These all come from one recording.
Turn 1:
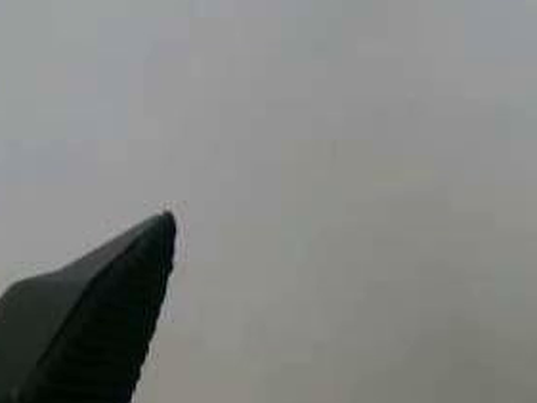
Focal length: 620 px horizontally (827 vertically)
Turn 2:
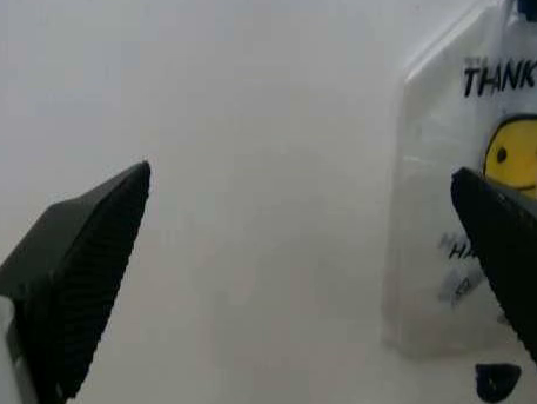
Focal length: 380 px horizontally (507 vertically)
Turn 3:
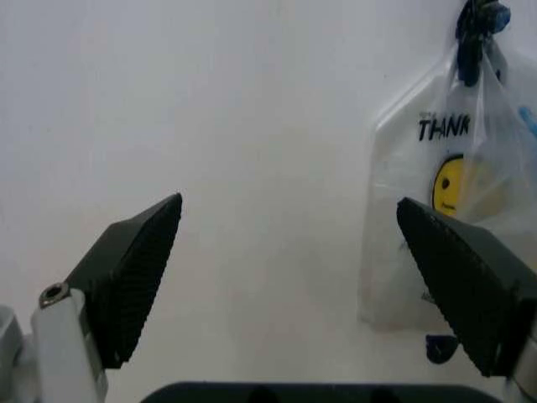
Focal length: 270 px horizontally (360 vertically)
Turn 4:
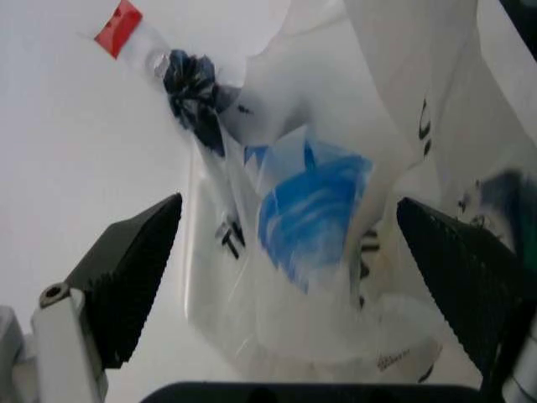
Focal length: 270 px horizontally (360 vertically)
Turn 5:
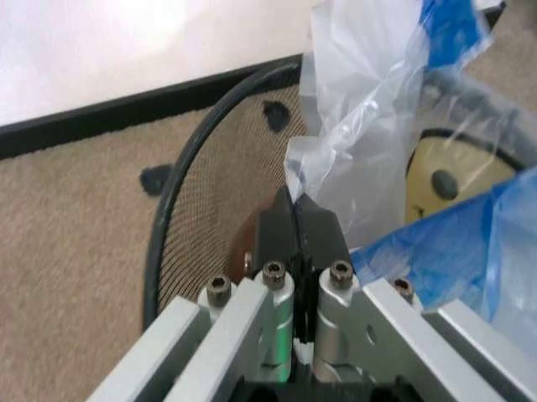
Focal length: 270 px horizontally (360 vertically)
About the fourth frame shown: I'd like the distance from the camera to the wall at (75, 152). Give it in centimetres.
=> Looks like 27.5 centimeters.
